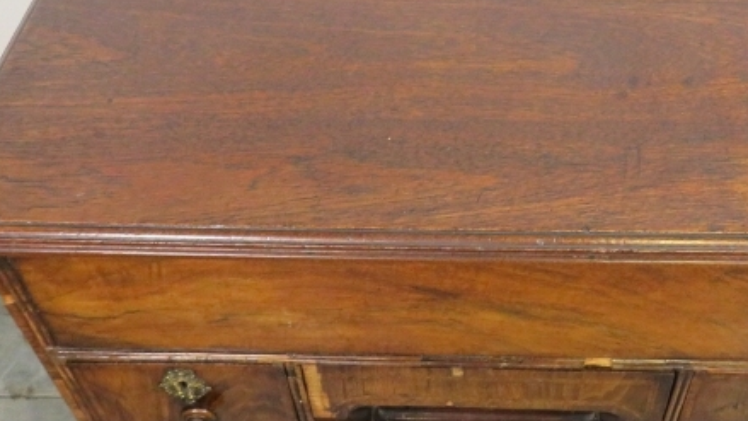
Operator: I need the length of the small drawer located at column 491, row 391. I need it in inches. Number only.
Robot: 12.3
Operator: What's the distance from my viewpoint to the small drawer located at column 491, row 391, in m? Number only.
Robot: 1.169
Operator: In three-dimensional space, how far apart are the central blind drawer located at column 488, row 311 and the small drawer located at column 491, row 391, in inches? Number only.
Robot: 5.5
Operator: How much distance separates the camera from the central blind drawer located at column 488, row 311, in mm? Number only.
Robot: 1054
